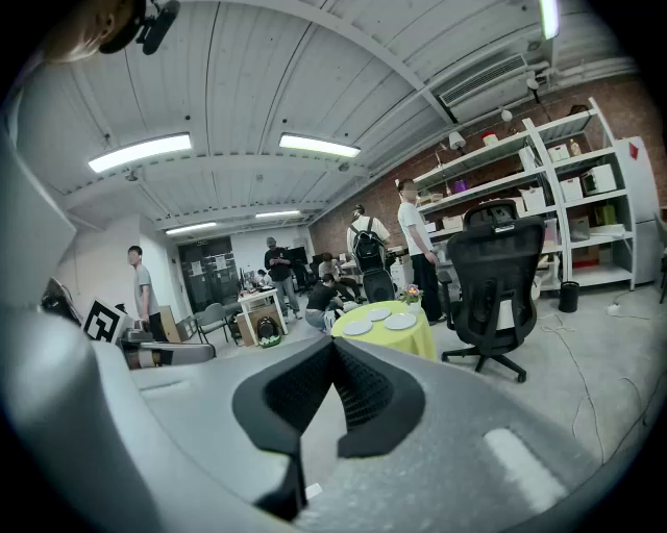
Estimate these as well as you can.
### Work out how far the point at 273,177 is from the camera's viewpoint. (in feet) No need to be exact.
9 feet

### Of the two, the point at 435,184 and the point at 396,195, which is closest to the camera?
the point at 435,184

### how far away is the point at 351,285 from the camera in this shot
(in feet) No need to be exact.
10 feet

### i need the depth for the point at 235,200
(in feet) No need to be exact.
10 feet

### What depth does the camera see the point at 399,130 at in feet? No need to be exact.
7 feet

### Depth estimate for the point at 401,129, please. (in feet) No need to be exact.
7 feet

